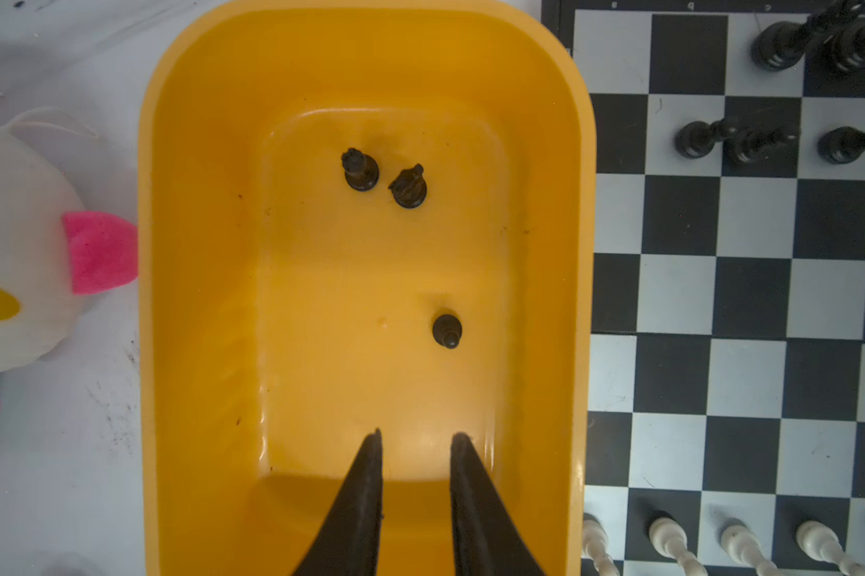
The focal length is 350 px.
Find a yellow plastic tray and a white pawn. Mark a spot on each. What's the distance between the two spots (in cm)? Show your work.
Yellow plastic tray: at (300, 280), depth ≈ 18.8 cm
White pawn: at (668, 536), depth ≈ 16.6 cm
Gap in the image plane ≈ 21.6 cm
Depth gap = 18.8 − 16.6 = 2.2 cm
Straight-line distance = √(gap in the image plane² + depth gap²) = √(21.6² + 2.2²) = 21.7 cm
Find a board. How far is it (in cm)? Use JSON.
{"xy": [754, 392], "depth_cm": 16.8}
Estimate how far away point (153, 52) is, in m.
0.189
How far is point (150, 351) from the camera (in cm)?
12.7
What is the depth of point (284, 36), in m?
0.132
